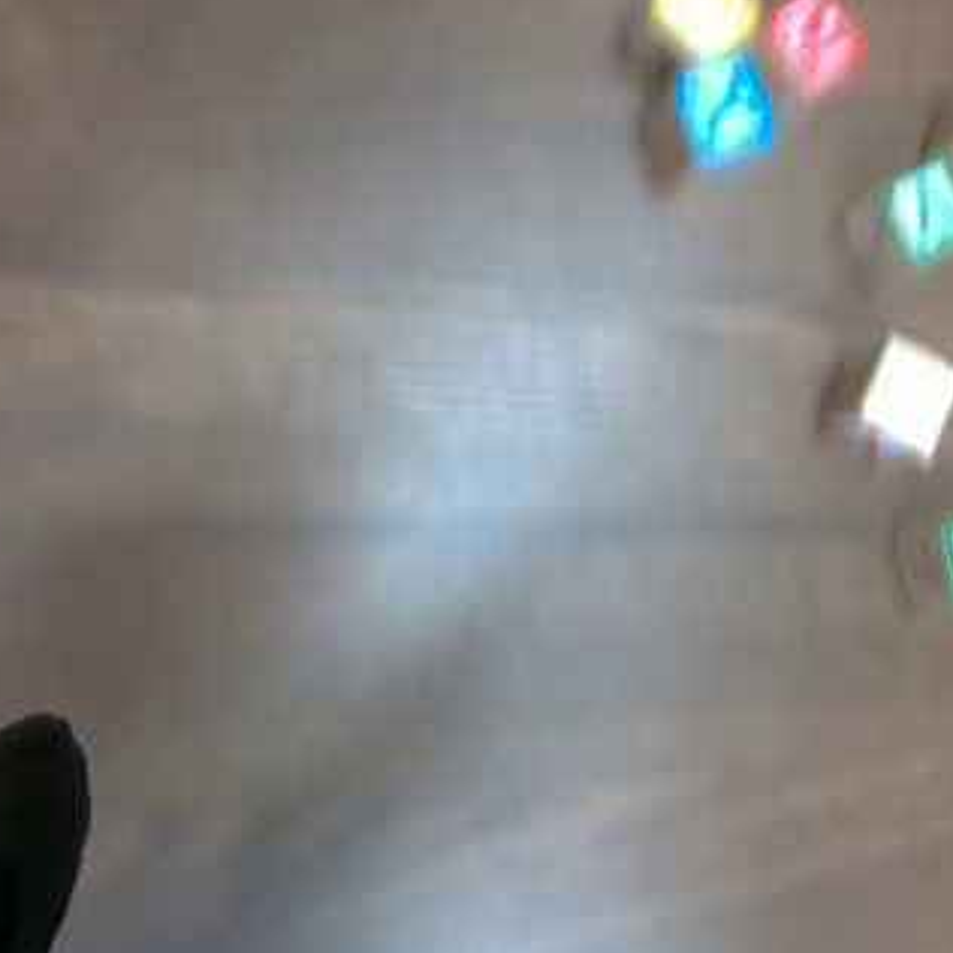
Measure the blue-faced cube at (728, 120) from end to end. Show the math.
Real size ≈ 3.5 cm
Opposite edges: (709, 61), (742, 161)
Size in the image = sqrt((742 - 709)^2 + (161 - 61)^2) = 105 px
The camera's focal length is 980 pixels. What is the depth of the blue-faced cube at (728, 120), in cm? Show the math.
Depth = focal length * real size / size in the image = 980 * 3.5 / 105 = 32.7 cm
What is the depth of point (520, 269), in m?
0.334
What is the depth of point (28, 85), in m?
0.301
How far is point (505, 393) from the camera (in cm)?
32.9
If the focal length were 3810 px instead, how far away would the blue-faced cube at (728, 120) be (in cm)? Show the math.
Depth = focal length * real size / size in the image = 3810 * 3.5 / 105 = 127.0 cm
